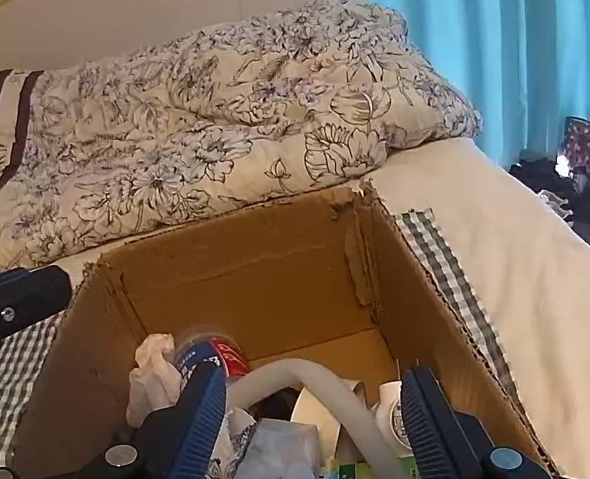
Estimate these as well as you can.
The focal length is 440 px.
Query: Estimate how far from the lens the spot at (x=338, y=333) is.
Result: 38.9 centimeters.
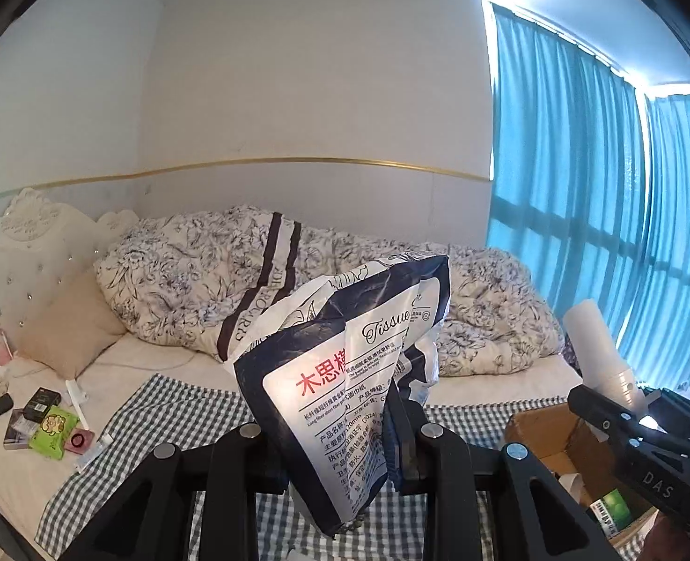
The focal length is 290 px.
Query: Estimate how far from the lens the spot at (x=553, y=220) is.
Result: 139.1 centimeters.
